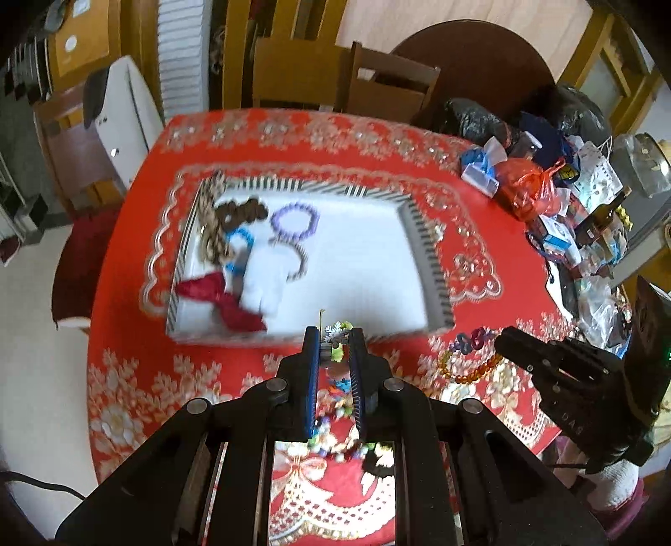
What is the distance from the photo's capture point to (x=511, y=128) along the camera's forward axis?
829 millimetres

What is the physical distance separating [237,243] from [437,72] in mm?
1072

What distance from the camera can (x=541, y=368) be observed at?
12.8 centimetres

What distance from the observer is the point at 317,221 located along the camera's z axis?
365 mm

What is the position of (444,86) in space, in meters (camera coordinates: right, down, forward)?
(0.489, -0.816, 0.827)

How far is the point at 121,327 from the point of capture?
231 mm

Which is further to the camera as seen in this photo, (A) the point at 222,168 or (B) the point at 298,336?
(A) the point at 222,168

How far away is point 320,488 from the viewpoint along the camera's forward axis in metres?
0.200

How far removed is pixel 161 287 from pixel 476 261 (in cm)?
49.4

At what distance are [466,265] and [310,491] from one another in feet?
1.330

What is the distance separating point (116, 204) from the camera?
2.206 feet

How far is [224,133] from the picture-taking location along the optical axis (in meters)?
0.446

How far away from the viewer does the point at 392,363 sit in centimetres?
29.0

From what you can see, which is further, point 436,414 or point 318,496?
point 318,496

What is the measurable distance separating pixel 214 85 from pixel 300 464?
4.387 feet

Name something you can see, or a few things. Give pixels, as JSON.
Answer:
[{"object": "bracelet", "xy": [470, 370]}]

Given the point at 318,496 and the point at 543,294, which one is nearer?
the point at 318,496

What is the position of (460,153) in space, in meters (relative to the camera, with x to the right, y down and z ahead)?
(0.386, -0.365, 0.647)
